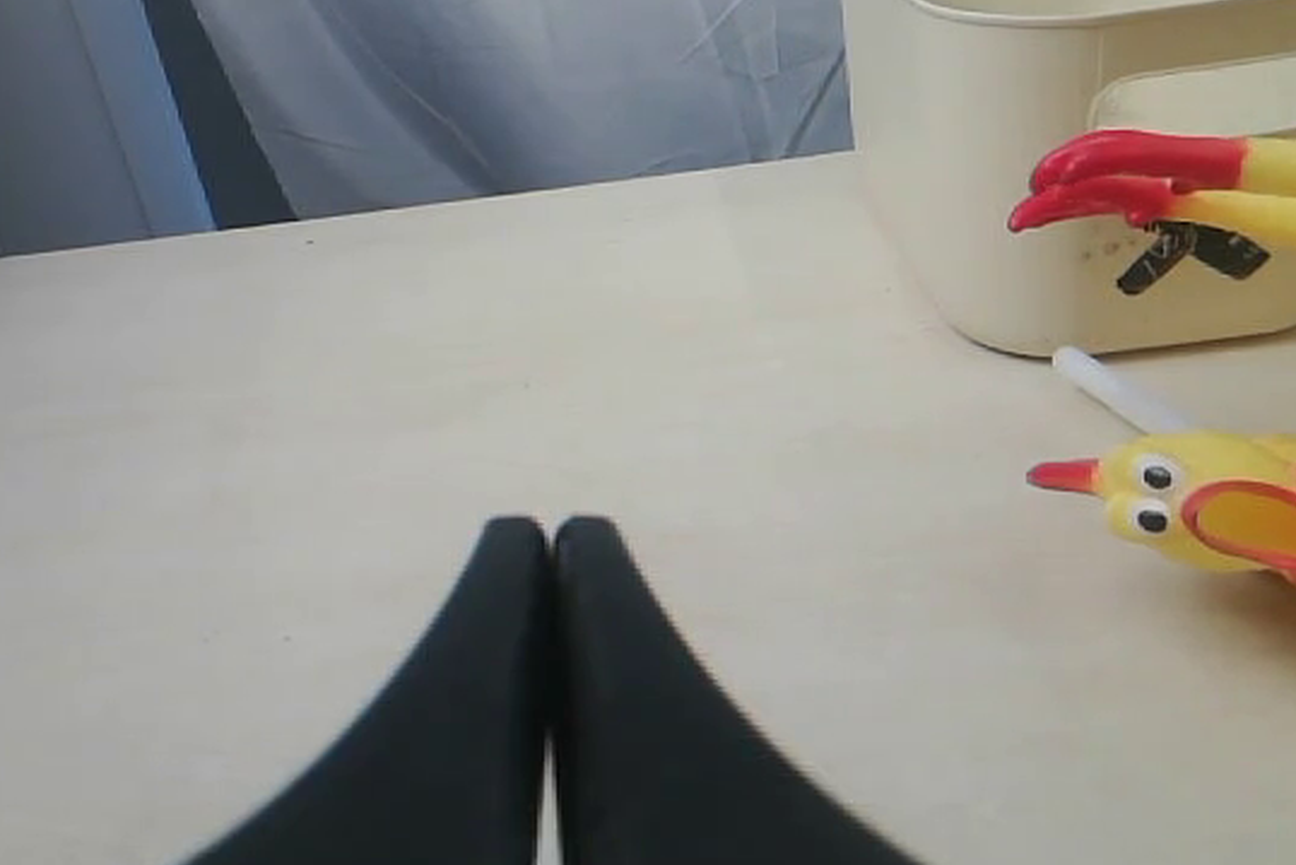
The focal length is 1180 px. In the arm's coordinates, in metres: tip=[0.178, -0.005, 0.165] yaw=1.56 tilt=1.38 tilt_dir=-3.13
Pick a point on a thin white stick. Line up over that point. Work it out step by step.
Thin white stick: at (1123, 391)
Spot straight below the gripper: below the image
Gap right in the image ≈ 0.192 m
Gap up in the image ≈ 0.271 m
Image right, in the arm's axes = (cos(yaw), sin(yaw)) = (cos(1.56), sin(1.56)) = (0.011, 1.000)
Image up, in the arm's axes = (-sin(yaw), cos(yaw)) = (-1.000, 0.011)
Move = gap right * image right + gap up * image up = 0.192 * (0.011, 1.000) + 0.271 * (-1.000, 0.011) = (-0.269, 0.195) m
Goal = tip + move = (0.178, -0.005) + (-0.269, 0.195) = (-0.091, 0.190) m
Distance to move = sqrt((-0.269)^2 + 0.195^2) = 0.332 m
Lined up before moving (within 0.02 m)? 0.332 >= 0.02, so no
